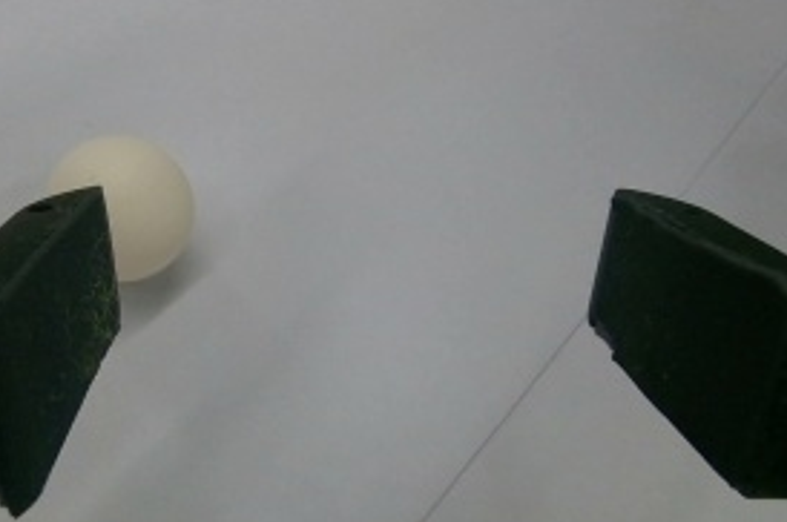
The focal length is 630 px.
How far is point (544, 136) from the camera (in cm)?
25.0
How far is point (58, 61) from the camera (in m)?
0.214
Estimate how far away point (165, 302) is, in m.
0.185
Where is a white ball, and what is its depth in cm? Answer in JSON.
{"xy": [124, 164], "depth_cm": 16.0}
